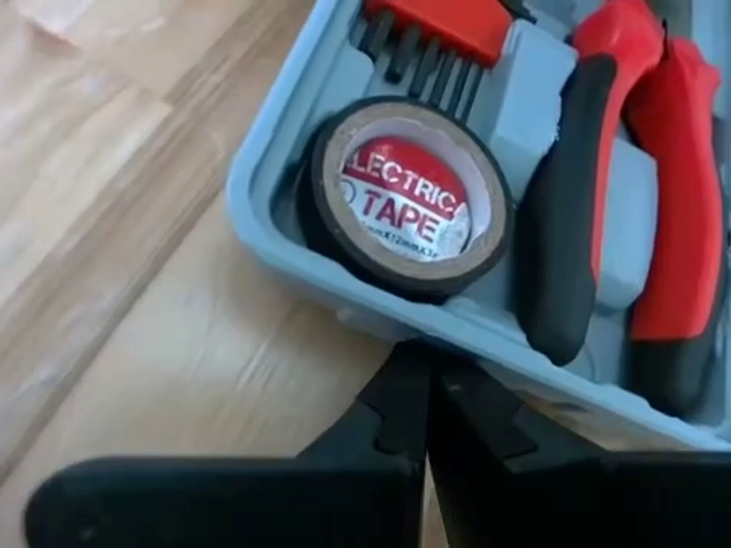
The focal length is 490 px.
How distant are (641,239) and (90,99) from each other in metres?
0.120

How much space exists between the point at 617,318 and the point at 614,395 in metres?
0.026

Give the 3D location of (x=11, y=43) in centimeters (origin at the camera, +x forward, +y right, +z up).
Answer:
(9.5, -6.6, 4.3)

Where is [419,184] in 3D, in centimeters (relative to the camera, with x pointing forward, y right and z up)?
(9.4, 1.0, 1.7)

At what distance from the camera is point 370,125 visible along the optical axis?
9.2 centimetres

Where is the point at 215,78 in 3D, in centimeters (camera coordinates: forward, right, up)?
(10.6, -3.2, 4.1)

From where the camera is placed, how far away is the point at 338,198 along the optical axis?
86 mm

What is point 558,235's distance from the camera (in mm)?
97

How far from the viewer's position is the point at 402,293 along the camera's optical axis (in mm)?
85

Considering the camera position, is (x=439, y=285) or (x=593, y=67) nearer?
(x=439, y=285)

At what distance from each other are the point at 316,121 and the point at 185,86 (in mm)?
30

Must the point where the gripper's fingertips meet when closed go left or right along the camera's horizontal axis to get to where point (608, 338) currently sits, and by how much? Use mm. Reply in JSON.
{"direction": "right", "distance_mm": 41}

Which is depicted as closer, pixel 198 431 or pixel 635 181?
pixel 198 431

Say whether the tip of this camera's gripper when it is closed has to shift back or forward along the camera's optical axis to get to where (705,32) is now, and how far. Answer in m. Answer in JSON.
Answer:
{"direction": "forward", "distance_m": 0.034}

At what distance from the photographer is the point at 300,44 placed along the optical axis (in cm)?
9.3

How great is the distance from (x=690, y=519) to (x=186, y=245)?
0.278ft

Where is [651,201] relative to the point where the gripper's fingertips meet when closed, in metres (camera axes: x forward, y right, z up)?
(0.006, 0.054, 0.038)

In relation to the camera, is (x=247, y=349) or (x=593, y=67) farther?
(x=593, y=67)

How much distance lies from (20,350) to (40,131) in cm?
4.0

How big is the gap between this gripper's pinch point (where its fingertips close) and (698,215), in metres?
0.070

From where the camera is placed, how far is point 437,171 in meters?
0.096

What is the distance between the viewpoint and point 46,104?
0.094 meters

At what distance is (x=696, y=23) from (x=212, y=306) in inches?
6.32

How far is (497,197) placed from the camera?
95 mm

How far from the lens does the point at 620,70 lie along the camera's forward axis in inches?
4.54
